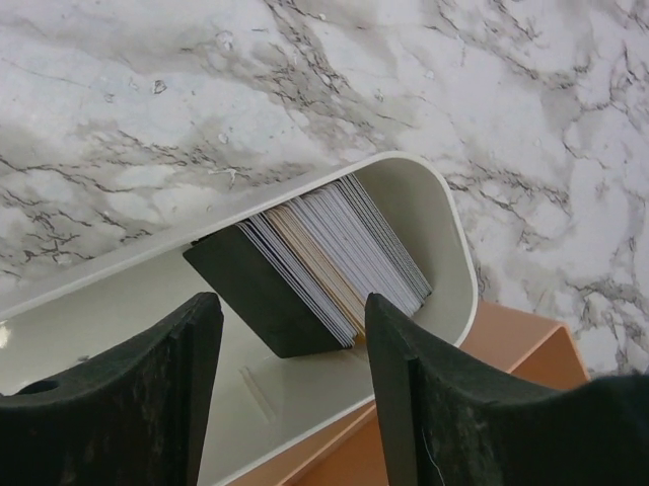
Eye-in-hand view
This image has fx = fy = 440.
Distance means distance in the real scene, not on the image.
Operator: The spot at pixel 455,190 is how far from the spot at pixel 371,386? Round it. Say it as you would aloud.
Robot: Sixteen centimetres
Operator: Which of the spot at pixel 565,59 and the spot at pixel 371,386 is at the front, depth-wise?
Robot: The spot at pixel 371,386
Operator: Estimate the real-world distance between the spot at pixel 556,125 and the spot at pixel 169,365. Round it. Say it as you would aloud.
Robot: Thirty-four centimetres
Operator: How far back from the lens is the spot at pixel 349,263? Round it. Say it as you would aloud.
Robot: Twenty-two centimetres
